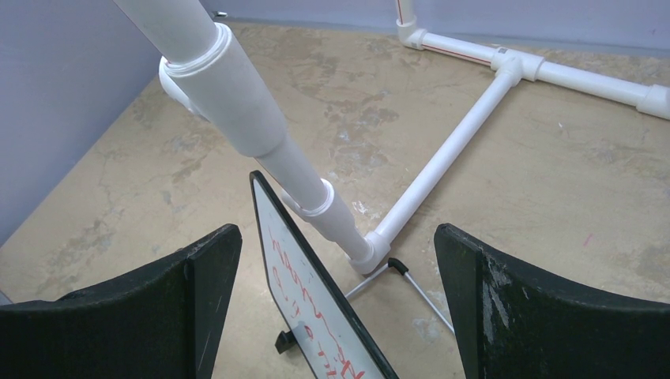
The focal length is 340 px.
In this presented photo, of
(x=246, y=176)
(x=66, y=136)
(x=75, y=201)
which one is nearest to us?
(x=246, y=176)

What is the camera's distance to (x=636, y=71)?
0.456 metres

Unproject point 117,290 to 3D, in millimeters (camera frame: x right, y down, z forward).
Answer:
(-51, 22, 77)

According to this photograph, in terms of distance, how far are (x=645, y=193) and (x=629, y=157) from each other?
0.159ft

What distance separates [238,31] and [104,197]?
1.500 feet

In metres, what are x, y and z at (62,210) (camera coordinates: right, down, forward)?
(-0.527, 0.030, 0.639)

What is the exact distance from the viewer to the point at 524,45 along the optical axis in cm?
54.5

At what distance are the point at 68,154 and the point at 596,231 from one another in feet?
2.994

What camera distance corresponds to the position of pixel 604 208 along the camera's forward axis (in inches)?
14.98

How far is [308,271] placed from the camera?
0.229m

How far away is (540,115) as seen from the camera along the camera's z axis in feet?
1.512

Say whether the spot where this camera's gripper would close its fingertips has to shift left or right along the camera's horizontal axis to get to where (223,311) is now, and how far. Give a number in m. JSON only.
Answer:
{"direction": "left", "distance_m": 0.042}

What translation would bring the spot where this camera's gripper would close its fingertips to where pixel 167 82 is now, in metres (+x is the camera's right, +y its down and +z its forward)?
(-0.083, -0.081, 0.018)

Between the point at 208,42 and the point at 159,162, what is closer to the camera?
the point at 208,42

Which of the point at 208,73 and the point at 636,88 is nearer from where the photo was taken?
the point at 208,73

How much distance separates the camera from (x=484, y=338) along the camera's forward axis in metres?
0.098

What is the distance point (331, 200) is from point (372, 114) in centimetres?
31.6

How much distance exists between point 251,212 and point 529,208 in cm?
37.4

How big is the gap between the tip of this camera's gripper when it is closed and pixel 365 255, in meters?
0.232

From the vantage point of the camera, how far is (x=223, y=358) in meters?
0.415

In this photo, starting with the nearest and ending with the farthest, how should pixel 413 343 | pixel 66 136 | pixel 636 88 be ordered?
pixel 413 343 → pixel 636 88 → pixel 66 136

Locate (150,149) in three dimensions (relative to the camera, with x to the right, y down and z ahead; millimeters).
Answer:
(-367, -86, 656)

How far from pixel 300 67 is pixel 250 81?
1.748 feet

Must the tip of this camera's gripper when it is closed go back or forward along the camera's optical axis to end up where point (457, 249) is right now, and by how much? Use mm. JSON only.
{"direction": "back", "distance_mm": 28}

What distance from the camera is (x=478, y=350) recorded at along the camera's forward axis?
103 mm

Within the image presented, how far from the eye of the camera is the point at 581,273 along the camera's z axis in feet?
1.166
